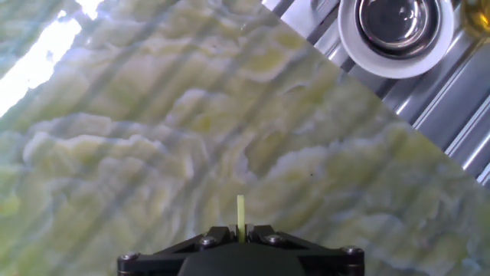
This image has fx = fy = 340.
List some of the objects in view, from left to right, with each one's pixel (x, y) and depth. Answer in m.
1. white bowl: [352, 41], 0.308 m
2. metal bowl: [400, 29], 0.307 m

